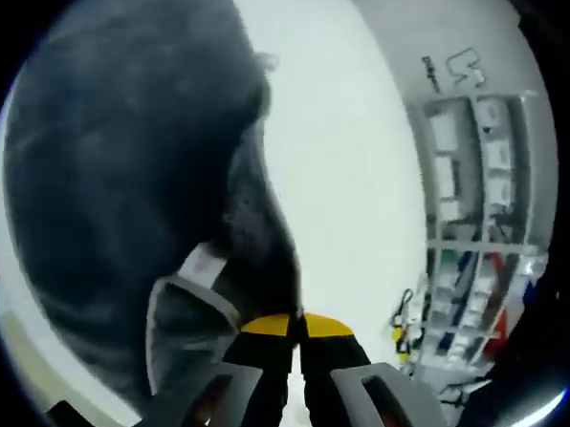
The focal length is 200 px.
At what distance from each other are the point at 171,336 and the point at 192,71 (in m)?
0.238

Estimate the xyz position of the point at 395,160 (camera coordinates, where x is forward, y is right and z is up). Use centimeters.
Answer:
(52.3, 32.4, 15.9)

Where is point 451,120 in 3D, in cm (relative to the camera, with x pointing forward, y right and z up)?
(133.5, 162.7, 94.3)

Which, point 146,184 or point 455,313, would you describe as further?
point 455,313

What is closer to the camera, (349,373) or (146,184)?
(349,373)

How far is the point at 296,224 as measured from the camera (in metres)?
0.262

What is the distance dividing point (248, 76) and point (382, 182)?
1.259ft

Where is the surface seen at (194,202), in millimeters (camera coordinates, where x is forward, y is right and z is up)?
(155, -74, 9)

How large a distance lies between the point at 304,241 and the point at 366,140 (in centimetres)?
28.2

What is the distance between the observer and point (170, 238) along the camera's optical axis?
0.142 m

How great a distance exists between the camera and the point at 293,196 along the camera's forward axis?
0.848ft

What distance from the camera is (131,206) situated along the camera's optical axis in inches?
4.79

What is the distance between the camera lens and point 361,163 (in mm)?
379

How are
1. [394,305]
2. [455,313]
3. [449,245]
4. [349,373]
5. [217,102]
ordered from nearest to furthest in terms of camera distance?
[349,373] < [217,102] < [394,305] < [449,245] < [455,313]

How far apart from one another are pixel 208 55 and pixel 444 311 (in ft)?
11.597

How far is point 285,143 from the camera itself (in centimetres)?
25.1

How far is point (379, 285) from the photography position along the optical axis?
1.464 feet

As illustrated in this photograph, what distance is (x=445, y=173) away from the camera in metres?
1.646

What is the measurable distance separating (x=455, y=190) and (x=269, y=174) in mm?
2698

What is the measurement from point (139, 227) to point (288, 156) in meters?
0.191

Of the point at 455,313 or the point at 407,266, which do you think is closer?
the point at 407,266

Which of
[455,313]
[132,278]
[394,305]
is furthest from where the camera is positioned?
[455,313]

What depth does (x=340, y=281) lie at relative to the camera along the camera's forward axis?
0.332 metres
